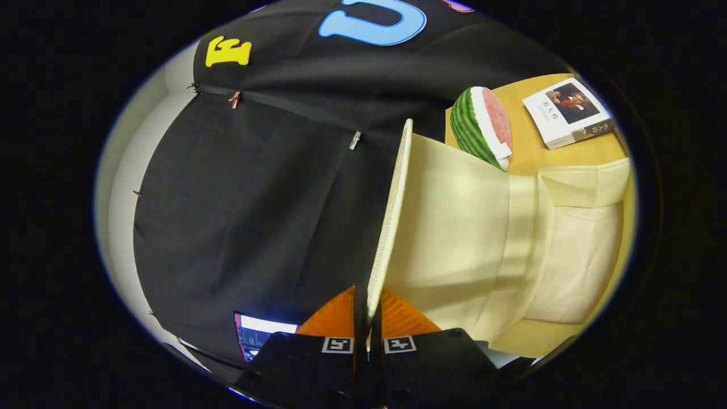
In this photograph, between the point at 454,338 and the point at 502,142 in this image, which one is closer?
the point at 454,338

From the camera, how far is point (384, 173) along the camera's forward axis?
0.975 metres

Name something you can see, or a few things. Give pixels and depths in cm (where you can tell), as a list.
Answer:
- book [568, 113]
- lid [392, 216]
- watermelon slice [481, 126]: 34.1 cm

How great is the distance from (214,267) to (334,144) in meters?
0.966

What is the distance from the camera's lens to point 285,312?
74.2 centimetres

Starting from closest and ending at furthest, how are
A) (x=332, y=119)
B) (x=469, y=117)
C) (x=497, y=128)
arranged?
(x=497, y=128)
(x=469, y=117)
(x=332, y=119)

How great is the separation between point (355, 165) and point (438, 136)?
1.620 ft

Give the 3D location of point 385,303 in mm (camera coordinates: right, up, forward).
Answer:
(12, -75, 118)

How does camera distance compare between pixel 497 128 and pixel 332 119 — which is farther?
pixel 332 119

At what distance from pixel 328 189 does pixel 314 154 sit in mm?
220

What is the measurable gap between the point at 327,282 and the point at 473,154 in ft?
2.763

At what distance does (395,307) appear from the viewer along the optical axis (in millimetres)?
112

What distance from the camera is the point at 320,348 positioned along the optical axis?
2.37 inches

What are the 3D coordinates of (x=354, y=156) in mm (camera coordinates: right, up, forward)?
(-76, 335, 942)

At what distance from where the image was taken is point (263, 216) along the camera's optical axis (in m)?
0.768

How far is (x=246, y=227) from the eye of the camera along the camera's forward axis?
73.6cm

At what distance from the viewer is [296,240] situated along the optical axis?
0.809 metres

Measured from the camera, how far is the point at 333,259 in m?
0.847
